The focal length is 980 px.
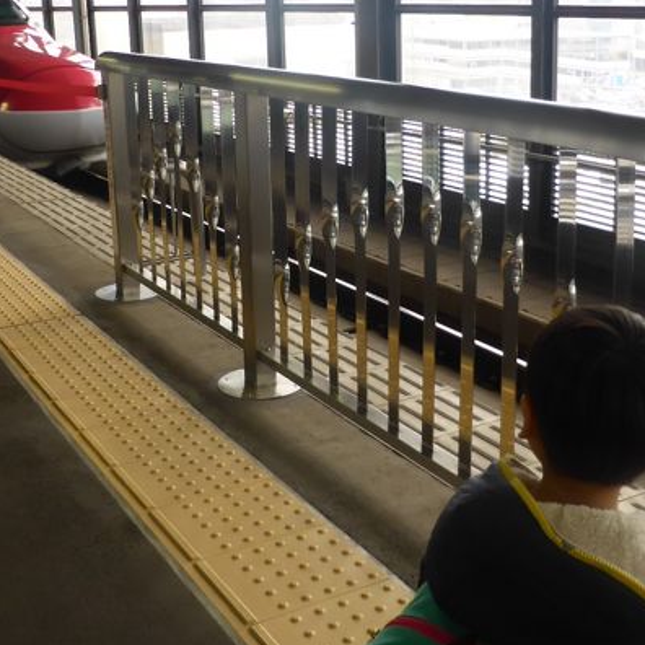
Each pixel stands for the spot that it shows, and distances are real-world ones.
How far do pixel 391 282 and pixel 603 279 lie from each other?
4671 millimetres

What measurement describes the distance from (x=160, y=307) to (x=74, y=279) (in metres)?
0.54

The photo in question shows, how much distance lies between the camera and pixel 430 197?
1.88 metres

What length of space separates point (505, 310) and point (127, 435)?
112 cm

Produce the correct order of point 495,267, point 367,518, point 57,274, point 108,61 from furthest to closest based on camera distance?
point 495,267 > point 57,274 > point 108,61 > point 367,518

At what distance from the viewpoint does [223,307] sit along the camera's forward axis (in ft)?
11.4

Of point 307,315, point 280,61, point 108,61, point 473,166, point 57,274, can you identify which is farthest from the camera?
point 280,61

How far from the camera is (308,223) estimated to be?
241cm

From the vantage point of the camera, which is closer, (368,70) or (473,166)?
(473,166)

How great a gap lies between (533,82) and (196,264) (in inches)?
163

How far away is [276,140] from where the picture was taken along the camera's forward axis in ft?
7.92

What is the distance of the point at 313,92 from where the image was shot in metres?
2.06

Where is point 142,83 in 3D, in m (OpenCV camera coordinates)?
(-0.57, -0.76, 3.09)

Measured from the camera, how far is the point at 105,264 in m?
4.00

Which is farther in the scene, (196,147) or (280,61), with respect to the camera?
(280,61)

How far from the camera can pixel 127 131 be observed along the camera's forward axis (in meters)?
3.26

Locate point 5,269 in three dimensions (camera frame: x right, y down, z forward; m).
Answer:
(-1.25, -0.21, 3.91)

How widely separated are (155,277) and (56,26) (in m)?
12.9

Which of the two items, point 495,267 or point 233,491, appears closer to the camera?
point 233,491

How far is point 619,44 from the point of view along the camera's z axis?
231 inches

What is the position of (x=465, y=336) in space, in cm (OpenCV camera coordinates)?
(27, 3, 187)

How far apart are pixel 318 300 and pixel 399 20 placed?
7.86 ft

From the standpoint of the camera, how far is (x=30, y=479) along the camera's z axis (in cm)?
223
